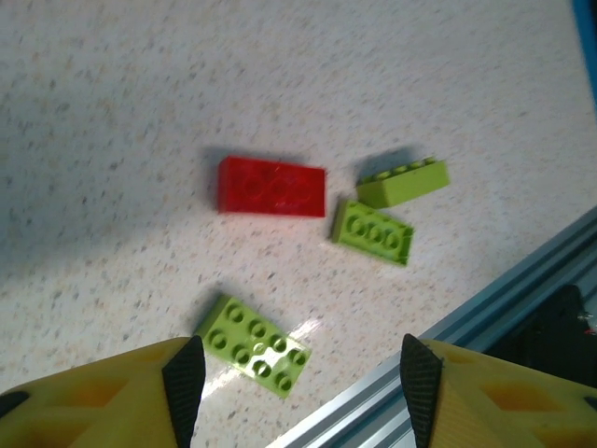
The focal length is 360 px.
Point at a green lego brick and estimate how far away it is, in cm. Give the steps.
Position in the image: (237, 335)
Endpoints: (208, 316), (299, 373)
Apparent size = √((299 - 208)² + (373 - 316)²) = 107 px
Actual size ≈ 6.4 cm
Distance from the camera = focal length × actual size / apparent size = 360 × 6.4 / 107 = 21.5 cm
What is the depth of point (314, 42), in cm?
25.7
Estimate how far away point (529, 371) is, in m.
0.070
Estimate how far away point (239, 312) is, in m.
0.201
